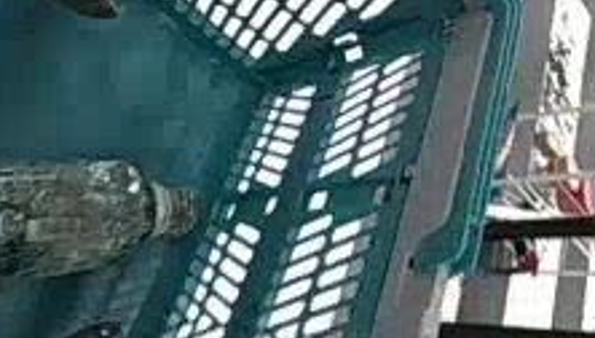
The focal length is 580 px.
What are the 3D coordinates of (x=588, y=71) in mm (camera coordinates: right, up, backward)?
(1589, 535, -3031)

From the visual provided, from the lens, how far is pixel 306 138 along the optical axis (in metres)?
0.405

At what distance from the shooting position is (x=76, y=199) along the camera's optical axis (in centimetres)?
33.8

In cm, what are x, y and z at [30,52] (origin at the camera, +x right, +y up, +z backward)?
(-16.9, 7.5, -38.9)

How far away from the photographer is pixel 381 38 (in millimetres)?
400

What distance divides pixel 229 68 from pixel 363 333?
0.284 metres

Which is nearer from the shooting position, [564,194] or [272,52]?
[272,52]

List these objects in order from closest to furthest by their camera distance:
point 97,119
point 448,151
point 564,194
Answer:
point 448,151, point 97,119, point 564,194

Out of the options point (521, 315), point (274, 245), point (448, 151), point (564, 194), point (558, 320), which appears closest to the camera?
point (448, 151)

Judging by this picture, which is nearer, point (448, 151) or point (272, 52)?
point (448, 151)

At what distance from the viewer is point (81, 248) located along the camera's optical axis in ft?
1.124

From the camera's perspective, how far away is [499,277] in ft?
6.989

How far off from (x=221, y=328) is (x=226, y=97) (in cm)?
19.8

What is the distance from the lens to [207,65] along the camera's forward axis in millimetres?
481

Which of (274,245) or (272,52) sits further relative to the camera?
(272,52)

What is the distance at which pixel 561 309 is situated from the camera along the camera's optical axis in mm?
2413

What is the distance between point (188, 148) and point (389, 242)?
21.5cm

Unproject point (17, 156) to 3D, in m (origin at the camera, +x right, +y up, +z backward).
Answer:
(-0.172, 0.007, -0.376)

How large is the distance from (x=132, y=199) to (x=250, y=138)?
5.45 inches

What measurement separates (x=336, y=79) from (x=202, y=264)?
16.4 centimetres

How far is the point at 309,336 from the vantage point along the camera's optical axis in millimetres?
308

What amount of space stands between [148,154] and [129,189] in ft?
0.236

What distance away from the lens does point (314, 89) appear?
44.4cm
